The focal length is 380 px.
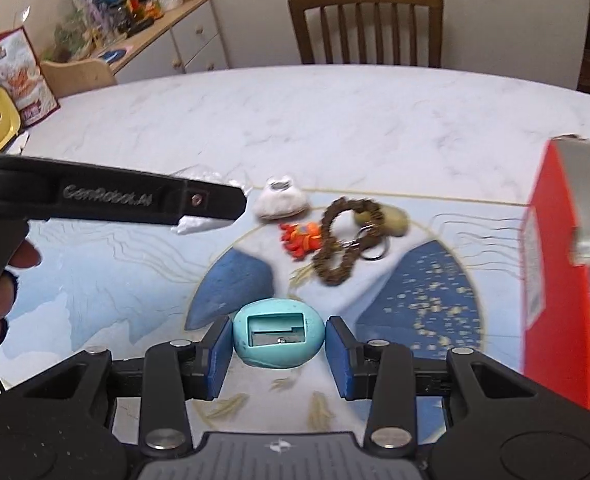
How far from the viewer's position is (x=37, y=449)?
0.045 metres

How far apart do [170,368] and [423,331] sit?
24.2 centimetres

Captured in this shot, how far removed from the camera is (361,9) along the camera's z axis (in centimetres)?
100.4

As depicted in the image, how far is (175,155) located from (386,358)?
1.533 ft

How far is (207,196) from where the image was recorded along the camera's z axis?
160 mm

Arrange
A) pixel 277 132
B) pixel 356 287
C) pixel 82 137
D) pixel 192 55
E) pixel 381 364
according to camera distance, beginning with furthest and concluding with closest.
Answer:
pixel 192 55, pixel 82 137, pixel 277 132, pixel 356 287, pixel 381 364

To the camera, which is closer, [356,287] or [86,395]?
[86,395]

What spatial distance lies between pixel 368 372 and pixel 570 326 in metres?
0.155

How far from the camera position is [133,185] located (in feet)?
0.397

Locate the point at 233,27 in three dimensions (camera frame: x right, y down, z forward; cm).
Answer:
(-21.0, -74.5, 119.9)

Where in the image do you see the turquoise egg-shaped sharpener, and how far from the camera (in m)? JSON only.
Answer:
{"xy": [279, 336], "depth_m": 0.141}

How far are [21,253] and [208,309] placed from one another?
19.6 centimetres

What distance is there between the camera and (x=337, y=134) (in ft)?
1.525

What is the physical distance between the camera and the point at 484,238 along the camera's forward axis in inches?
12.88

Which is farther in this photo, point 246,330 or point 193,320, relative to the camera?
point 193,320

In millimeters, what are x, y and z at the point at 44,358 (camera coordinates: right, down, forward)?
(-247, 119, 313)

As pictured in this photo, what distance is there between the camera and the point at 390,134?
0.448 metres

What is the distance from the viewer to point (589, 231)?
0.938 feet
